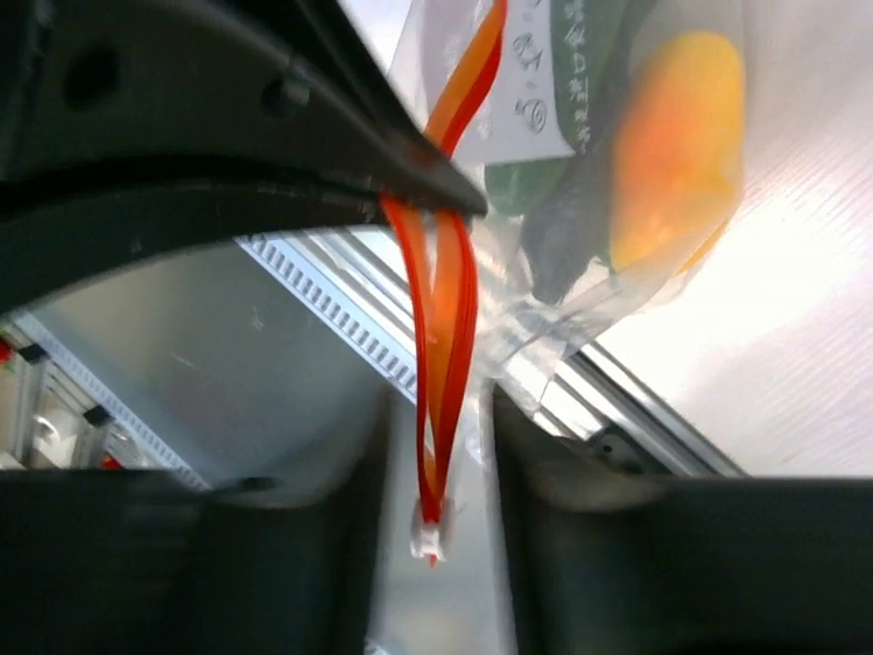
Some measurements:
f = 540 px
The gap from the gripper tips to the hanging zipper strip @ (445, 313) is around 0.9 inches.
